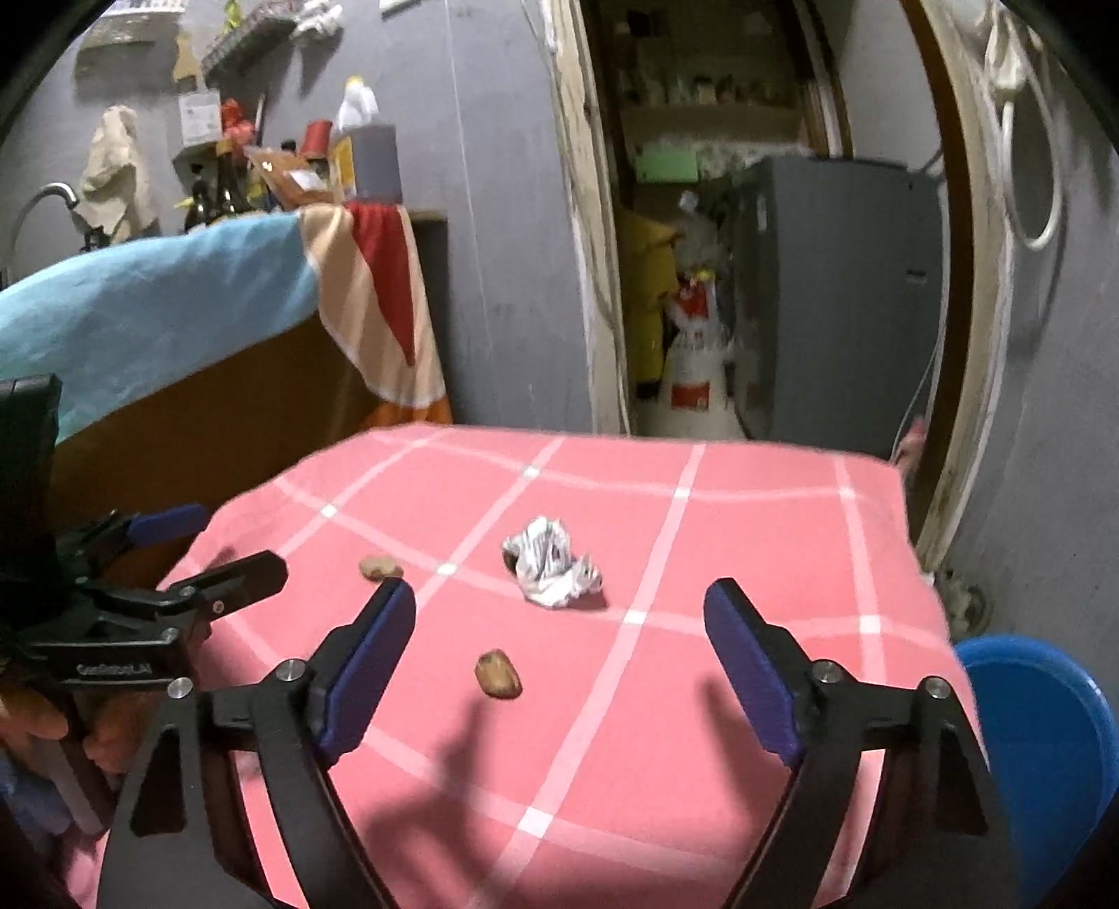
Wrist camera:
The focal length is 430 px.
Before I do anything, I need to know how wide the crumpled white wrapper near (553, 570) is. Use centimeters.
4.4
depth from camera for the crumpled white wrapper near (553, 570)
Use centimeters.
20.6
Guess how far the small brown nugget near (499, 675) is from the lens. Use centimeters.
15.2
